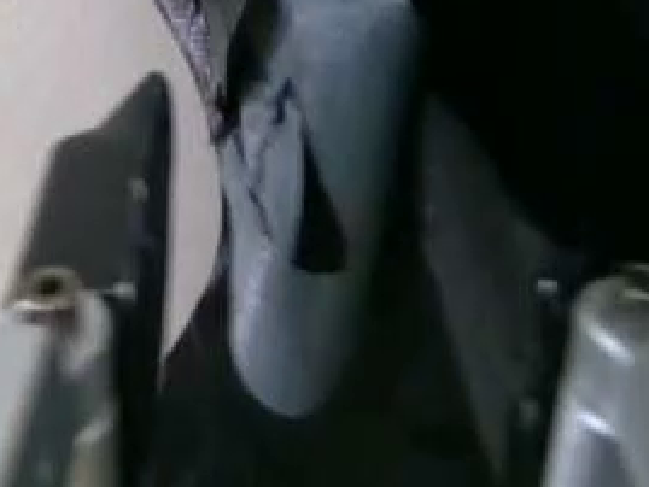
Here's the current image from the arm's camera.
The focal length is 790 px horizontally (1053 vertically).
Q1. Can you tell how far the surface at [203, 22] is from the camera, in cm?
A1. 12.8 centimetres

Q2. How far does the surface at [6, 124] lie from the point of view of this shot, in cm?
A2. 22.3 centimetres

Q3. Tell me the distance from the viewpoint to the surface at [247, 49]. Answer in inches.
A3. 5.0 inches

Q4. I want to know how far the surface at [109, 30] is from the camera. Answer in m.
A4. 0.203 metres

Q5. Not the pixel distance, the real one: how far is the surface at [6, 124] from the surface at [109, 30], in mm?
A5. 46 millimetres

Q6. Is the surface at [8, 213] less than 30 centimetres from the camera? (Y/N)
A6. Y

